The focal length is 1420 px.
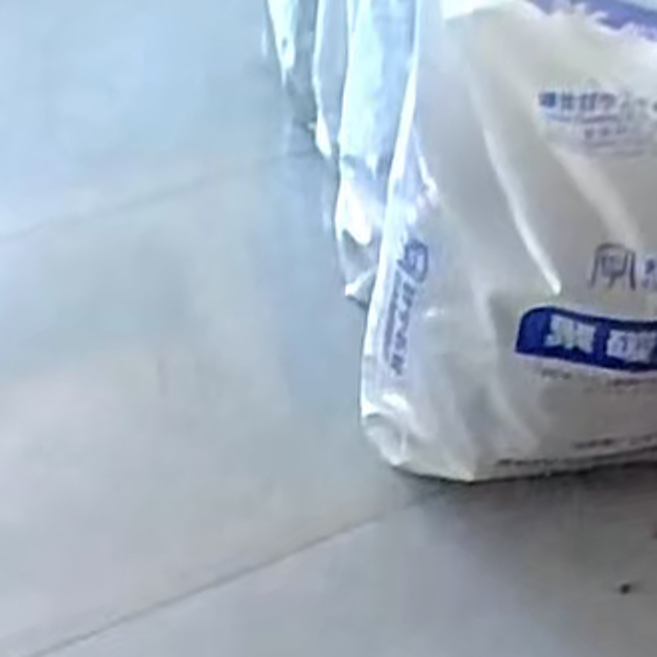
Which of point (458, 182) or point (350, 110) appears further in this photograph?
point (350, 110)

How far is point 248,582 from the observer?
1149 mm

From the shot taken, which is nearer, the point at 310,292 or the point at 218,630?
the point at 218,630

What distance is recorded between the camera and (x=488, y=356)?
42.83 inches

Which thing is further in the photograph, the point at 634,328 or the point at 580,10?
the point at 634,328

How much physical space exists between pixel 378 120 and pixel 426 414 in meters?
0.375

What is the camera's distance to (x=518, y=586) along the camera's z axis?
1119 millimetres

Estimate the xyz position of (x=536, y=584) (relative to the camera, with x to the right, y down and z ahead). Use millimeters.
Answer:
(167, 205, 1120)

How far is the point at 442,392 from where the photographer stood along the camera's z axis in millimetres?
1149

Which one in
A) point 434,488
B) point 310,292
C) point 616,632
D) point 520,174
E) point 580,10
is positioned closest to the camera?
point 580,10

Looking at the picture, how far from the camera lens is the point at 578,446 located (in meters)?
1.148

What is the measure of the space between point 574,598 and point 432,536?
0.435 ft

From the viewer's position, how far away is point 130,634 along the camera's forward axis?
1116 mm

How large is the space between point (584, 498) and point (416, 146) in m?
0.344

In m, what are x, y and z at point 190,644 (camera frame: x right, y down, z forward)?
(-0.107, 0.246, 1.101)

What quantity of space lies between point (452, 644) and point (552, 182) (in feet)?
1.196

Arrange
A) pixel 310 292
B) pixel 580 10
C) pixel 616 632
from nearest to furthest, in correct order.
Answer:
pixel 580 10
pixel 616 632
pixel 310 292

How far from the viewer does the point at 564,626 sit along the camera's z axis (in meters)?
1.090

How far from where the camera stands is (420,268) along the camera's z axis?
110.2 centimetres

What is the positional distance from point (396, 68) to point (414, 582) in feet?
1.656

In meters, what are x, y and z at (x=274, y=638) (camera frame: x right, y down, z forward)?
(-0.042, 0.242, 1.101)

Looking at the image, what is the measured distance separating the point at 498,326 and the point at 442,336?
0.197ft

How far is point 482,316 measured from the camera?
1062 millimetres
